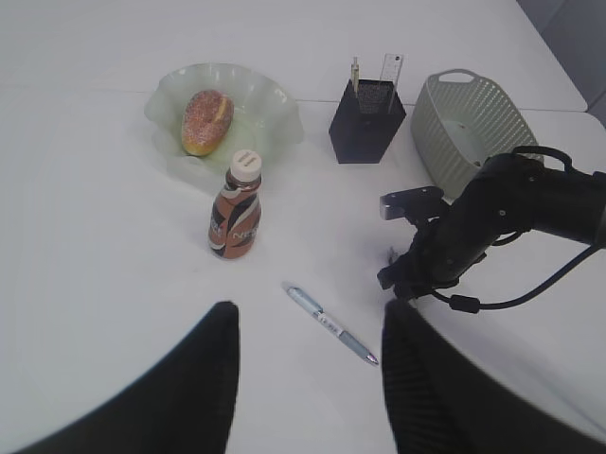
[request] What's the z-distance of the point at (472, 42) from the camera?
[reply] 101.2 centimeters
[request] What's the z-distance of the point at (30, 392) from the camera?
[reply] 46.0 centimeters
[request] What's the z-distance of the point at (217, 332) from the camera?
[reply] 9.9 centimeters
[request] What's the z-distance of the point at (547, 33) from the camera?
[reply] 138.9 centimeters
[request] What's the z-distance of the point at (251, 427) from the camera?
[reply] 48.7 centimeters
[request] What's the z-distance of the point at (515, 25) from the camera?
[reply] 109.5 centimeters
